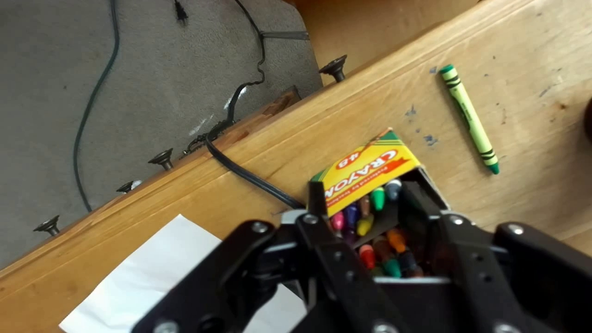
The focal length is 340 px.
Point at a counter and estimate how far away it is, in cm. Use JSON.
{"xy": [532, 69], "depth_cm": 23.2}
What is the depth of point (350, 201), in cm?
18.5
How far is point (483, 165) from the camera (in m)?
0.255
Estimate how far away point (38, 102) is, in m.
1.060
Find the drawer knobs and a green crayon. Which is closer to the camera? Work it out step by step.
Drawer knobs: at (334, 69), depth ≈ 32.1 cm
Green crayon: at (471, 121), depth ≈ 23.9 cm
Comparison: 23.9 < 32.1
Closer to the camera: green crayon
